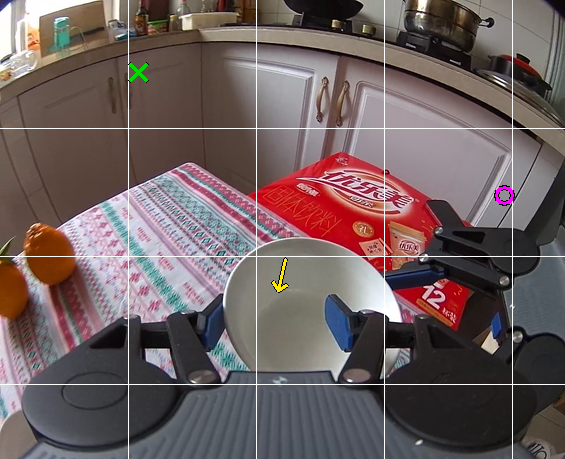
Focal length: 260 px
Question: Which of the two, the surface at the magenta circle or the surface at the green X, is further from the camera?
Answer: the surface at the green X

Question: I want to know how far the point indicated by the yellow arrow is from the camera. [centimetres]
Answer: approx. 18 centimeters

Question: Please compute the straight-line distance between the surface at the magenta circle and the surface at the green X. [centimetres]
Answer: approx. 122 centimeters

